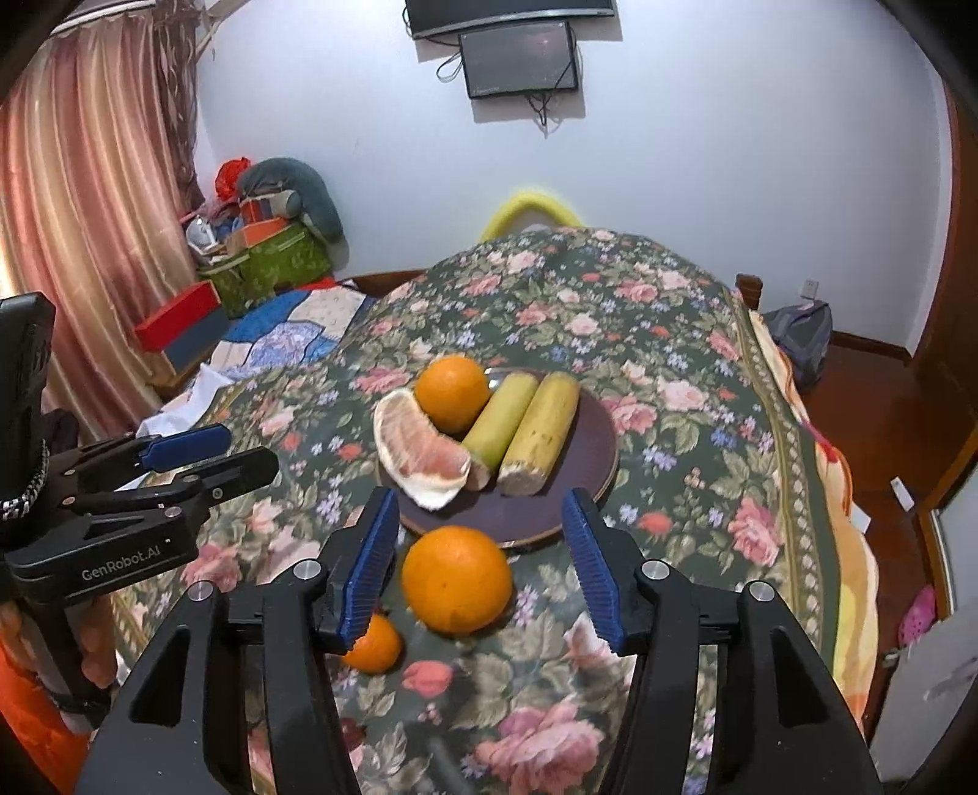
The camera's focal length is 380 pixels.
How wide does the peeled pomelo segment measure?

0.051m

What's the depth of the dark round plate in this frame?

0.289m

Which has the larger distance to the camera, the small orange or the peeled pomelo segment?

the peeled pomelo segment

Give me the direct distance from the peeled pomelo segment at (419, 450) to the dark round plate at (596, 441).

0.138m

